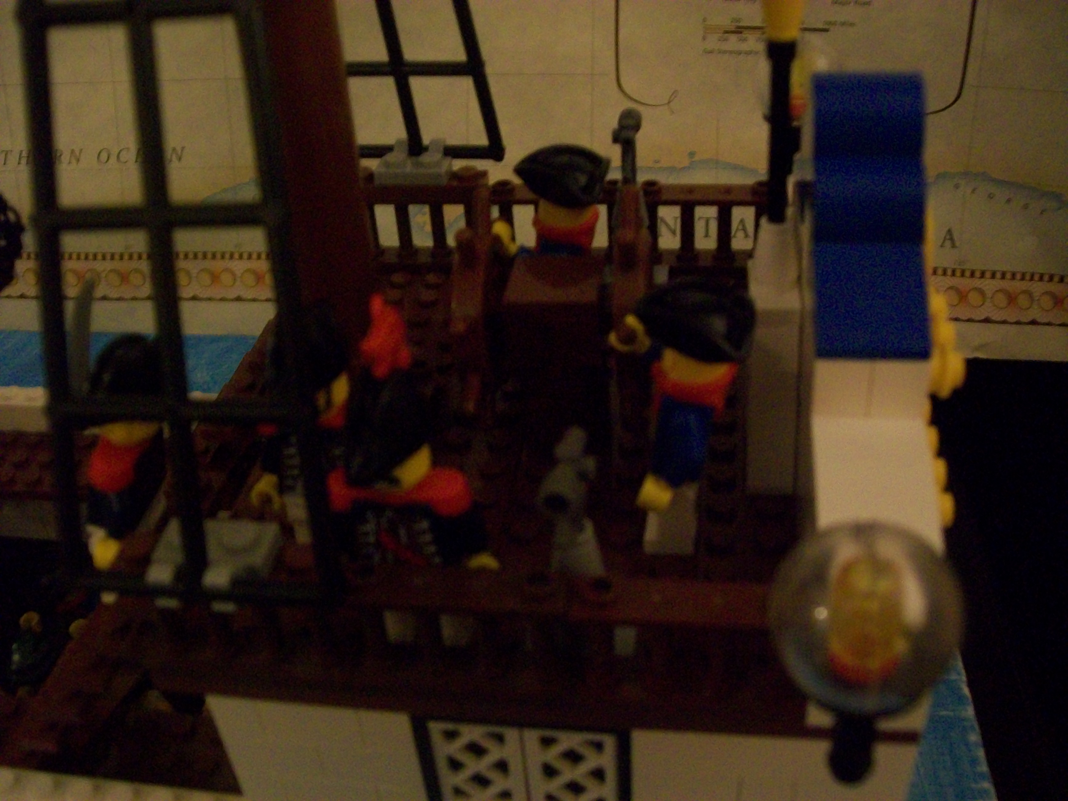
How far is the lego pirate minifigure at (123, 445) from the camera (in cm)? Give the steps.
Endpoints: (112, 340), (112, 563)
True span ≈ 3.5 cm
Span in the image = 563 - 340 = 223 px
Focal length ≈ 1110 px
Distance = focal length * true span / span in the image = 1110 * 3.5 / 223 = 17.4 cm
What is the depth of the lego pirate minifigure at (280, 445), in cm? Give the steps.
Endpoints: (325, 305), (297, 542)
True span ≈ 3.7 cm
Span in the image = sqrt((325 - 297)^2 + (542 - 305)^2) = 239 px
Distance = focal length * true span / span in the image = 1110 * 3.7 / 239 = 17.2 cm
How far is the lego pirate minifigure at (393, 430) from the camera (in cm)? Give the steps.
Endpoints: (376, 293), (478, 569)
True span ≈ 4.1 cm
Span in the image = sqrt((478 - 376)^2 + (569 - 293)^2) = 294 px
Distance = focal length * true span / span in the image = 1110 * 4.1 / 294 = 15.5 cm
